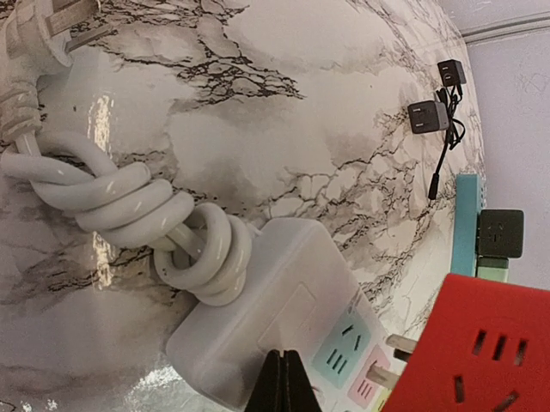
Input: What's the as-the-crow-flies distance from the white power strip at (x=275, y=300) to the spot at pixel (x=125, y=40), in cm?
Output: Roughly 11.3 cm.
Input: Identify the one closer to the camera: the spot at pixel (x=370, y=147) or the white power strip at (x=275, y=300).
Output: The white power strip at (x=275, y=300).
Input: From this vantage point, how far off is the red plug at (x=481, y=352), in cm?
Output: Roughly 5.8 cm.
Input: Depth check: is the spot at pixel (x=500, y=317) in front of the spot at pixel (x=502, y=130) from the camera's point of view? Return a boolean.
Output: True
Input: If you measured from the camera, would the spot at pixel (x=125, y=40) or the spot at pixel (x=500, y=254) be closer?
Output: The spot at pixel (x=125, y=40).
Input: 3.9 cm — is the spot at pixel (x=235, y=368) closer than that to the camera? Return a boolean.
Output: False
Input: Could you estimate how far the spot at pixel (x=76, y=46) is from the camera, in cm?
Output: Roughly 7.2 cm.
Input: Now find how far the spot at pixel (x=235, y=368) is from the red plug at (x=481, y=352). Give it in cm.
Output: Roughly 7.5 cm.
